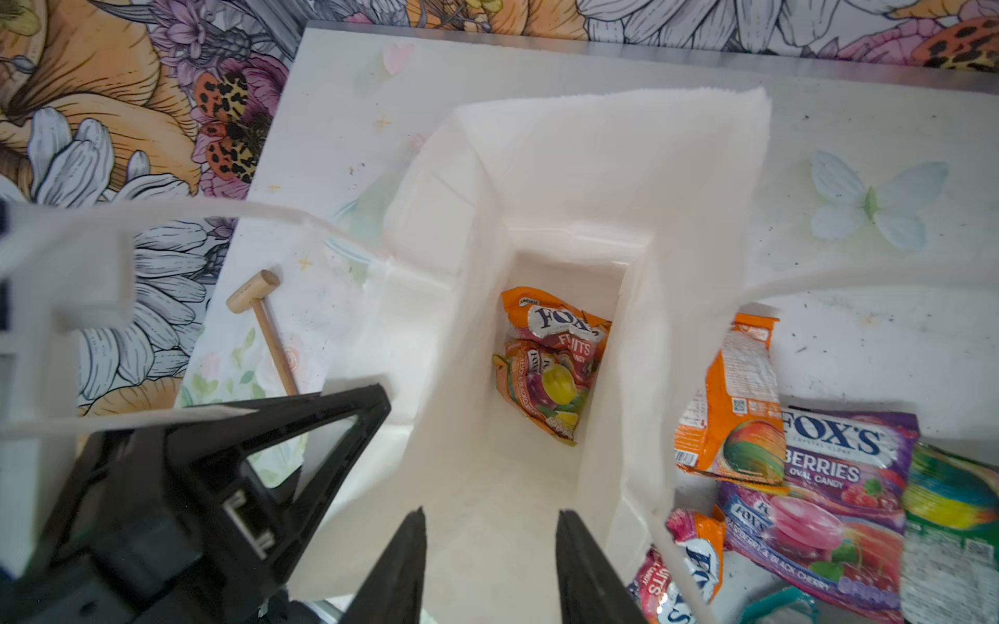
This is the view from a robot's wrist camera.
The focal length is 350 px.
Question: Holding the purple candy packet at (833, 469) still, which way must the gripper be shifted, left or right as the camera sees it, to end up at the purple candy packet at (833, 469)?
Answer: Right.

Question: If the orange candy packet at (557, 346) were pushed straight away from the purple candy packet at (833, 469), which way would it move from the camera's view, right or left?
Answer: Left.

